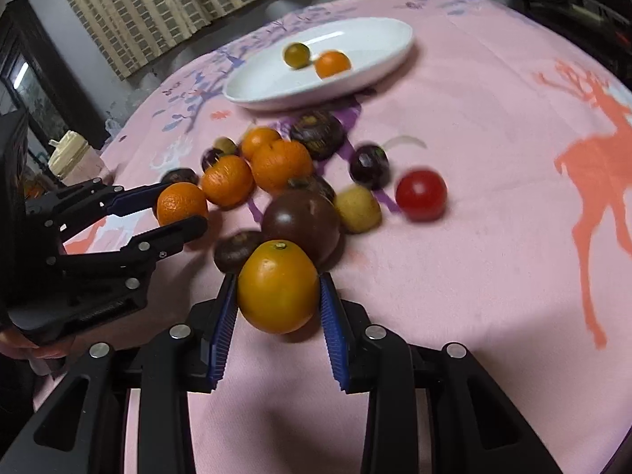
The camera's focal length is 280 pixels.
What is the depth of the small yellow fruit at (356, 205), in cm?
14.9
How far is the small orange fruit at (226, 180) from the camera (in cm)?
22.2
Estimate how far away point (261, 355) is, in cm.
12.8
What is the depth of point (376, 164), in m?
0.159
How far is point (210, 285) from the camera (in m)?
0.175
